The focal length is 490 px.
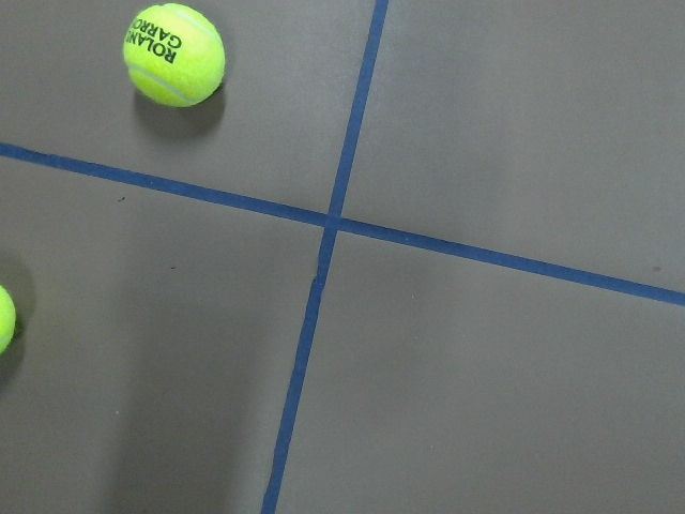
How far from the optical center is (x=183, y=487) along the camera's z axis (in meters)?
0.360

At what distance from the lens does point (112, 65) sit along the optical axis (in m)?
0.383

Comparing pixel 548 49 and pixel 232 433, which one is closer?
pixel 232 433

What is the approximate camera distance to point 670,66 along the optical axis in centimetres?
40.5

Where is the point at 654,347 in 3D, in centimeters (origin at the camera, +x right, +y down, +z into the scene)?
(24.2, 7.2, 38.5)

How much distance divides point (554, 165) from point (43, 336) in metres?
0.412

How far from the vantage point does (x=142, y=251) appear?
37.2cm

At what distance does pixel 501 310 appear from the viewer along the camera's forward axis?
0.382 meters

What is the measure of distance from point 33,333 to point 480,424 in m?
0.339

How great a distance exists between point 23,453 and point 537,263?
40.8cm

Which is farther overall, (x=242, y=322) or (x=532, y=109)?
(x=532, y=109)

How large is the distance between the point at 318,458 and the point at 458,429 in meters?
0.107

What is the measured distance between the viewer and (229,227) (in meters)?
0.377

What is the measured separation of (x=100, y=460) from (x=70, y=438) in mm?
27

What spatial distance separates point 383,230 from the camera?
0.382 m

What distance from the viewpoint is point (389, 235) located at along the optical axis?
0.382 metres

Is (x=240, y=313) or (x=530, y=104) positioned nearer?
(x=240, y=313)

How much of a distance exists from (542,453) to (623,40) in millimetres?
338

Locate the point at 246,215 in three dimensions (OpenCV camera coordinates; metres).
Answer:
(-0.074, -0.030, 0.378)

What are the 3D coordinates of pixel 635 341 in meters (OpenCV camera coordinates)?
(0.227, 0.067, 0.385)

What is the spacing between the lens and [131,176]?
0.377 m
